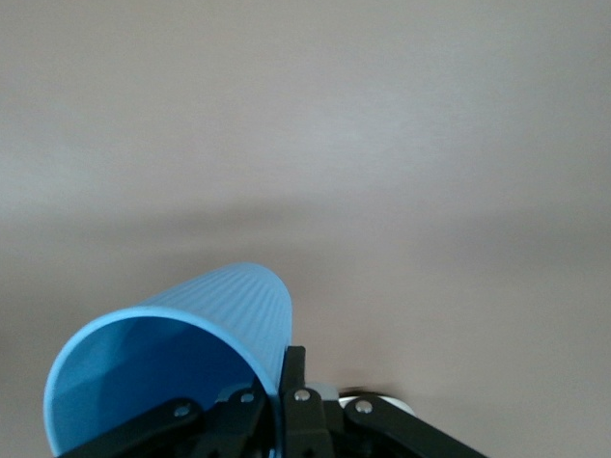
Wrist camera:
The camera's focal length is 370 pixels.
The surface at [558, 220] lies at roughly 45.6 cm from the camera.
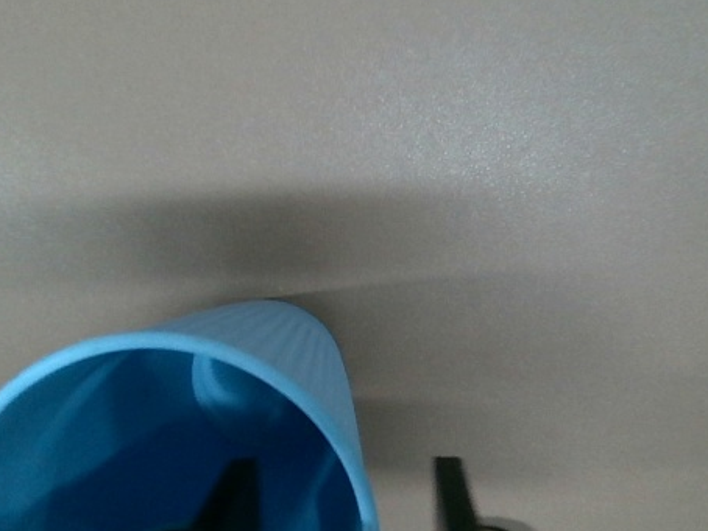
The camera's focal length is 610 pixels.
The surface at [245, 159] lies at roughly 20.8 cm from the camera.
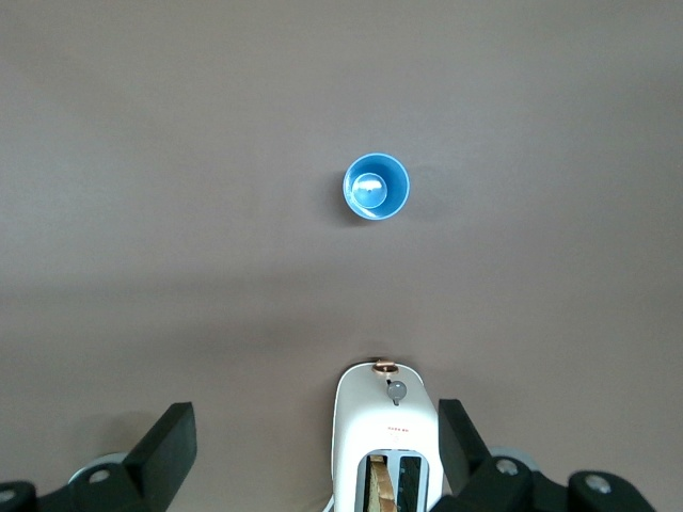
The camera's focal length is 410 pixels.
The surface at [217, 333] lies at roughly 64.2 cm from the camera.
